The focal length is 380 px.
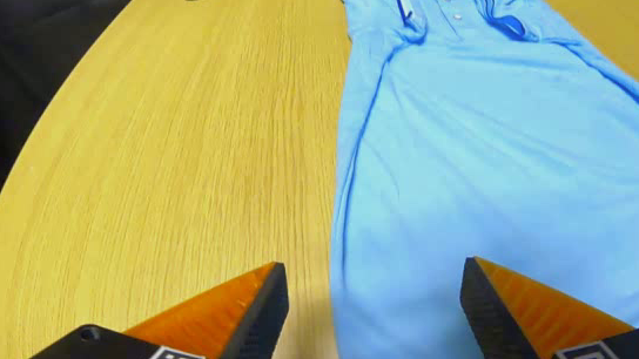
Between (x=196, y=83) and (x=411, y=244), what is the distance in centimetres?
26.0

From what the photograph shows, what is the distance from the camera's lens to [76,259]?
23.6 centimetres

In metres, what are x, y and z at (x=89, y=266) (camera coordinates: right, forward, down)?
(-0.169, 0.232, 0.080)

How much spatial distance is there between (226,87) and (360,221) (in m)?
0.196

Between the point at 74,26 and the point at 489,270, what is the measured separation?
0.771 meters

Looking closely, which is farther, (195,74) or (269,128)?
(195,74)

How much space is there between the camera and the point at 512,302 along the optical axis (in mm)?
107

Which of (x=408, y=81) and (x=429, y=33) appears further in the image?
(x=429, y=33)

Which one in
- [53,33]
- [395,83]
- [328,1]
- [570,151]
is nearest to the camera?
[570,151]

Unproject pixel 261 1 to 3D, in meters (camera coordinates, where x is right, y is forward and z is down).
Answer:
(-0.084, 0.440, -0.262)

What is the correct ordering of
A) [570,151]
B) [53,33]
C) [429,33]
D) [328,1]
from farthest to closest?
1. [53,33]
2. [328,1]
3. [429,33]
4. [570,151]

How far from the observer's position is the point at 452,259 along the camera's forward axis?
0.212 meters

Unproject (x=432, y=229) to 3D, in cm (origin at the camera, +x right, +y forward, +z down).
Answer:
(7.0, 22.6, 3.7)

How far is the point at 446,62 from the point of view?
319 mm

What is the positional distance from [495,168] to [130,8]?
570 mm

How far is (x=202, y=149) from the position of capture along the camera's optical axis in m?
0.290

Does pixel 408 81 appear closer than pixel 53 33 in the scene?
Yes

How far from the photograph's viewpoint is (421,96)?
295 mm

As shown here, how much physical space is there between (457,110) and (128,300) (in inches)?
11.54

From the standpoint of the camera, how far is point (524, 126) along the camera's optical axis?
26.4 cm

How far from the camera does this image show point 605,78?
282mm

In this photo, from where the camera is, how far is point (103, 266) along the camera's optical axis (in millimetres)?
232
